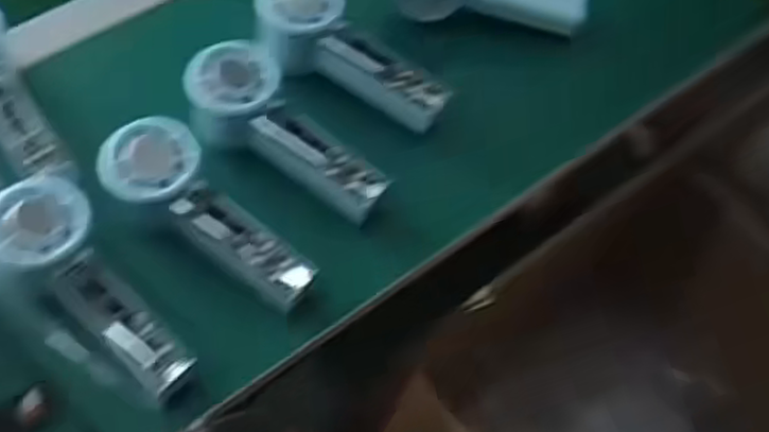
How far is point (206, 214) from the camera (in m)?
0.470
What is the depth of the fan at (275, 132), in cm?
51.5
